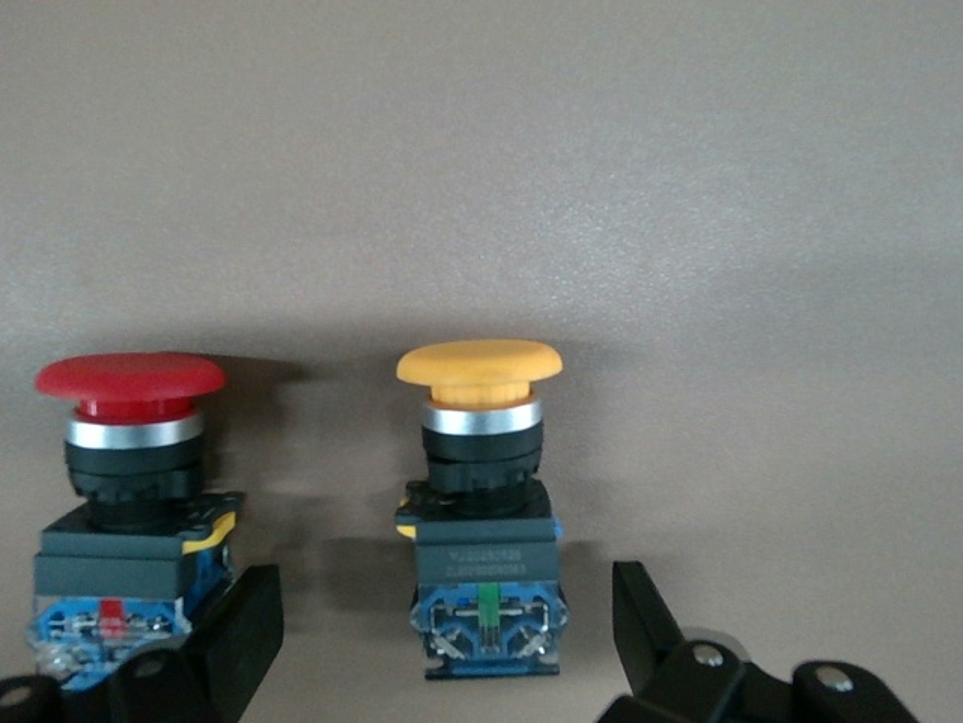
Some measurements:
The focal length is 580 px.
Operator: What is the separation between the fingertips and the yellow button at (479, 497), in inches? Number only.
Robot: 1.6
